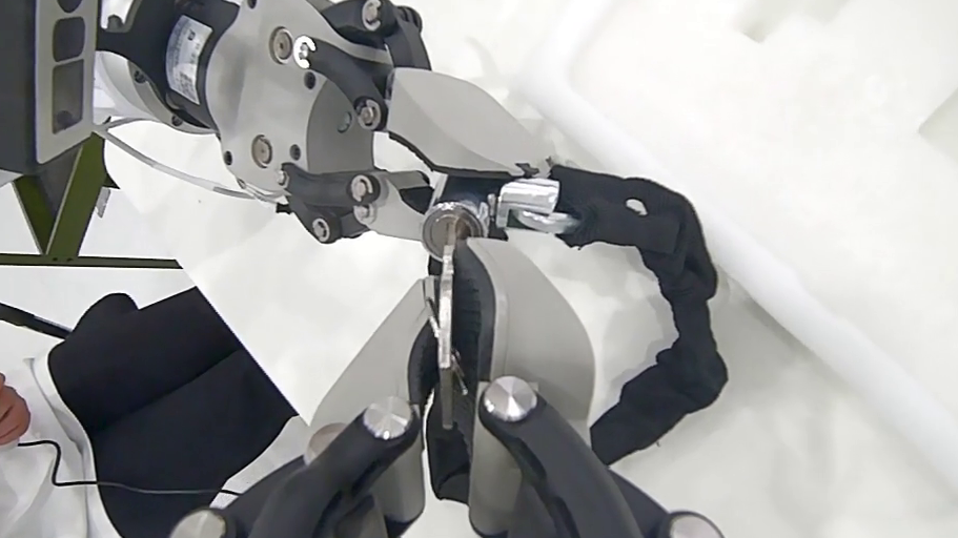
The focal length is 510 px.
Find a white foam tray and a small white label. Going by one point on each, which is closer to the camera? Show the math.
White foam tray: pixel (875, 23), depth: about 16.7 cm
Small white label: pixel (187, 39), depth: about 18.9 cm
Comparison: 16.7 < 18.9
Closer to the camera: white foam tray
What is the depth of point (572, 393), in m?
0.100
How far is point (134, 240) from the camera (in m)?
1.742
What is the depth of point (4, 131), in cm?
11.3
